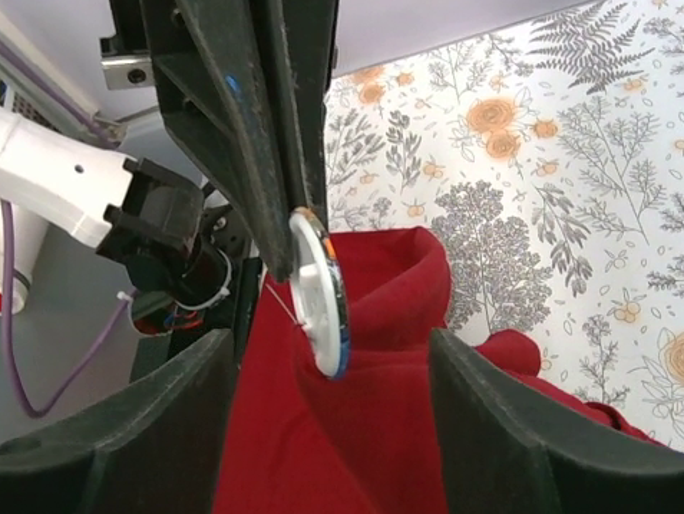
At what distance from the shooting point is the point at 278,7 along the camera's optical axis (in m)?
0.140

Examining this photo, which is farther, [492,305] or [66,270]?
[66,270]

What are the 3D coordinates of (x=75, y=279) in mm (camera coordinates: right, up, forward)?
(-310, -26, 647)

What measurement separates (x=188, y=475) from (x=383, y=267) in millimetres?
389

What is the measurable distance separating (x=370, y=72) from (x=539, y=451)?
0.611m

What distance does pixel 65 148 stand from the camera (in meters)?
0.414

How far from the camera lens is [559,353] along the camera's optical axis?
1.290 feet

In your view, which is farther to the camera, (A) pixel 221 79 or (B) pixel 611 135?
(B) pixel 611 135

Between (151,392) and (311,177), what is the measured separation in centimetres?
7.0

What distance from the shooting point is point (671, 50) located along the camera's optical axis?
1.624 ft

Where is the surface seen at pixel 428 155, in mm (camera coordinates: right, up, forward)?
(81, 96, 539)

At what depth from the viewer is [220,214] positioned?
58.6 cm

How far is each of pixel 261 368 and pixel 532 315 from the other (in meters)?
0.225

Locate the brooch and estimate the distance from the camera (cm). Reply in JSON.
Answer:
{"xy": [319, 296], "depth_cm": 13.0}

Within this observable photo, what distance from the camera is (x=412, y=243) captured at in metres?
0.484

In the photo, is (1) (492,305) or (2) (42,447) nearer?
(2) (42,447)

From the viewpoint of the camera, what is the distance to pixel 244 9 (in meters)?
0.139

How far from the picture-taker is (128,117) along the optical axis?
787 millimetres
